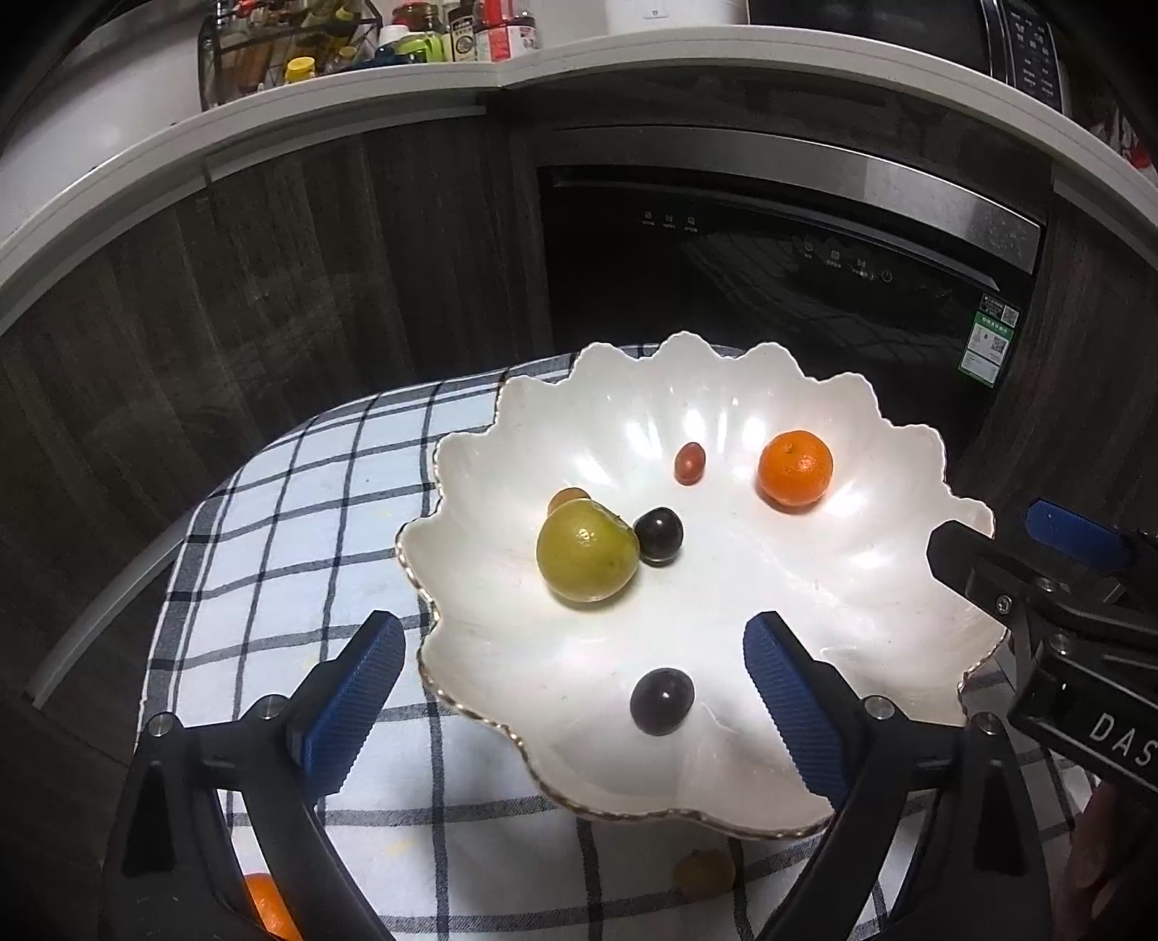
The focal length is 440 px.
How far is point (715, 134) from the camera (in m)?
0.32
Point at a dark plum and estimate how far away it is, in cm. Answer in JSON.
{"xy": [657, 534], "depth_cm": 21.8}
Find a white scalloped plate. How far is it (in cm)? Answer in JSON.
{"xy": [905, 580], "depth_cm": 18.5}
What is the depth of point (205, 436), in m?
0.36
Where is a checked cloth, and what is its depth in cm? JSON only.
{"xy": [305, 522], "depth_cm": 27.7}
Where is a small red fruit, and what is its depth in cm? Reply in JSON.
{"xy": [690, 462], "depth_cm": 26.6}
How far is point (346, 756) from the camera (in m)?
0.07
